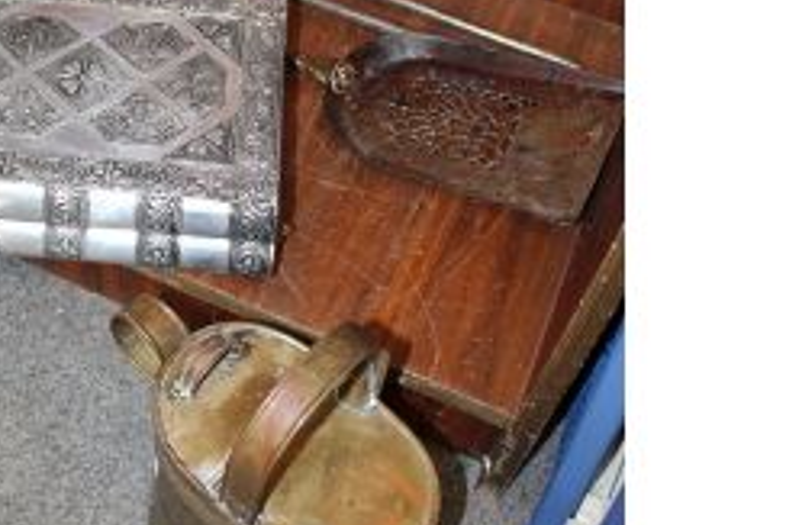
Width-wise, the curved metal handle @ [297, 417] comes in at 0.04 m.
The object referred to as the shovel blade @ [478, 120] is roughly 0.22 m long.
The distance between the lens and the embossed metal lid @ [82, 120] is 1.46 m.
